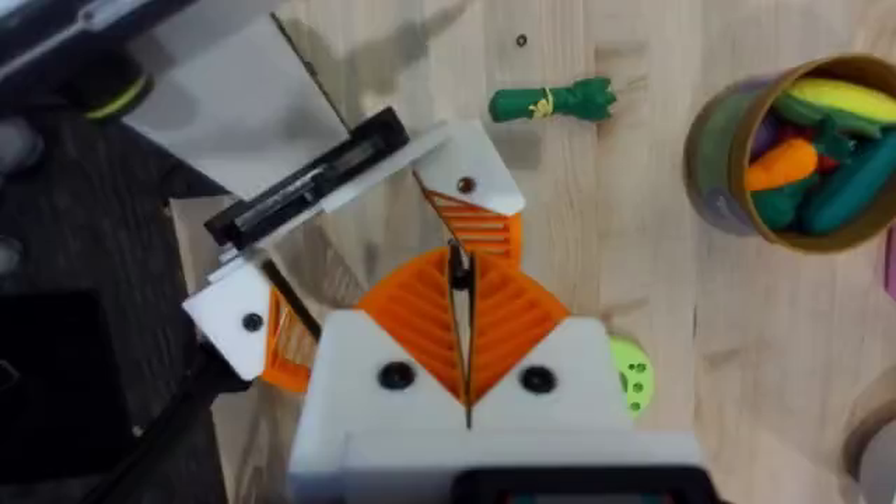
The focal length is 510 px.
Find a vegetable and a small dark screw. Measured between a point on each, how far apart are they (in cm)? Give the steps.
Vegetable: at (850, 188), depth ≈ 38.0 cm
Small dark screw: at (254, 321), depth ≈ 26.6 cm
Difference across the image ≈ 40.7 cm
Depth difference = 38.0 − 26.6 = 11.4 cm
Total distance = √(difference across the image² + depth difference²) = √(40.7² + 11.4²) = 42.3 cm
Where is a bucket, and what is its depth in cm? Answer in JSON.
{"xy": [730, 118], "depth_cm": 38.2}
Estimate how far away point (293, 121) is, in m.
0.20
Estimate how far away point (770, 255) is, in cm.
47.4
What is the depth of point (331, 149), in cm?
23.4
